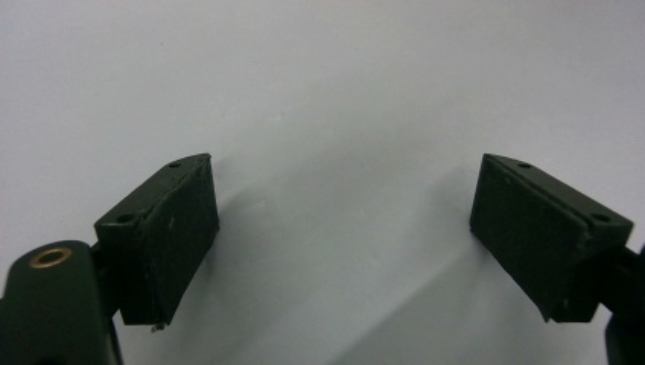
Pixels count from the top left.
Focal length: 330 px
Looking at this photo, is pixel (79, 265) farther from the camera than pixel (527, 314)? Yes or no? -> no
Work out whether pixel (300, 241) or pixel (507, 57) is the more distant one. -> pixel (507, 57)
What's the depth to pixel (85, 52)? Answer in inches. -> approx. 5.4 in
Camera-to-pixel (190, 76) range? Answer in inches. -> approx. 5.2 in
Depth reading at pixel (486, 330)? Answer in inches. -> approx. 3.7 in
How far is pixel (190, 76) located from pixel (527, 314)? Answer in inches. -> approx. 5.6 in
